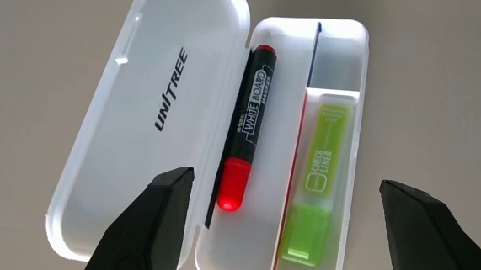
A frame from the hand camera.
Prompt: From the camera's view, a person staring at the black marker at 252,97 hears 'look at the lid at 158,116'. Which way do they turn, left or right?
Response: left

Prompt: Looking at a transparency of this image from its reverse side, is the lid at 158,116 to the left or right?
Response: right

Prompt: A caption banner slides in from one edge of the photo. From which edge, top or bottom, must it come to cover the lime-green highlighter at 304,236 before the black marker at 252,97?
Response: bottom

